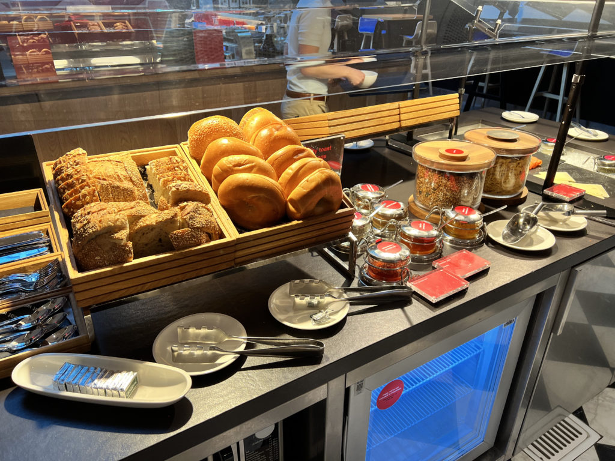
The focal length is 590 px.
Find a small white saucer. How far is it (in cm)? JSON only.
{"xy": [302, 316], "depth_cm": 105.6}
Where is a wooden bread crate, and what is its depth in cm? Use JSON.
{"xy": [140, 266], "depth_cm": 90.6}
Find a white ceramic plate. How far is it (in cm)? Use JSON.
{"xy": [144, 396], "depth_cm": 88.4}
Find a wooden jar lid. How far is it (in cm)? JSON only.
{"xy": [453, 155], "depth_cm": 128.0}
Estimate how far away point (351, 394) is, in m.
1.075
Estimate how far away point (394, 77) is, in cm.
105.6
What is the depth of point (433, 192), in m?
1.334
